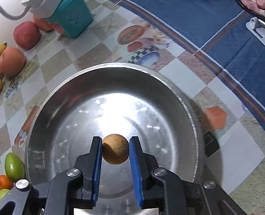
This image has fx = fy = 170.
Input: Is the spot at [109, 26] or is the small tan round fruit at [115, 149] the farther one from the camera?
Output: spot at [109, 26]
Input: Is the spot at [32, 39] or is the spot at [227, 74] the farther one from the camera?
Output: spot at [32, 39]
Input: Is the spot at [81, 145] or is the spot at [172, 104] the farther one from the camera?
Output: spot at [81, 145]
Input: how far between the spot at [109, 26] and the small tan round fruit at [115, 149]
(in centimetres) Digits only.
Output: 25.3
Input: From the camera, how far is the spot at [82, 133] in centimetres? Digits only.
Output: 22.6
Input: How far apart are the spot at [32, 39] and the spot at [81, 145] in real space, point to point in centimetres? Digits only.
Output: 31.0
